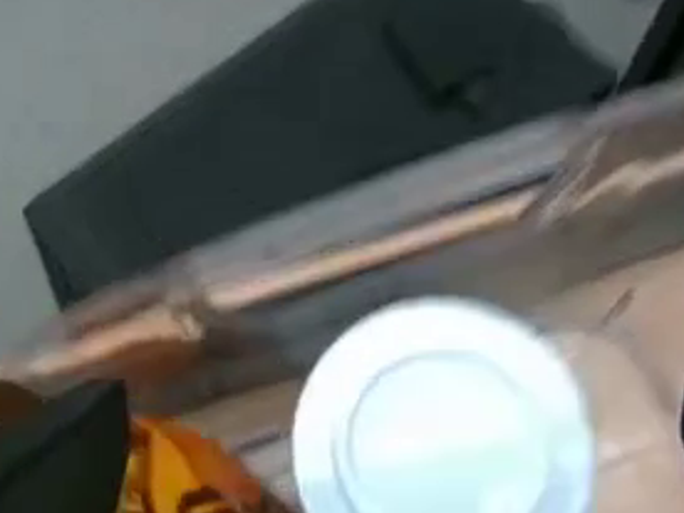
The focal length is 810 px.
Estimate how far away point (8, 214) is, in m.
1.171
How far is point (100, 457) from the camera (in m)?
0.096
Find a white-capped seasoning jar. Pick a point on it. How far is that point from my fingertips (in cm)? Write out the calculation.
Where the fingertips would meet: at (401, 399), depth ≈ 11.0 cm
White-capped seasoning jar: at (444, 454), depth ≈ 12.1 cm
Forward = object depth − fingertip depth = 12.1 − 11.0 = 1.1 cm
Right of the fingertips ≈ 0.8 cm
Down from the fingertips ≈ 1.0 cm
Distance = √(forward² + right² + down²) = √(1.1² + 0.8² + 1.0²) = 1.7 cm
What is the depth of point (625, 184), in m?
0.211
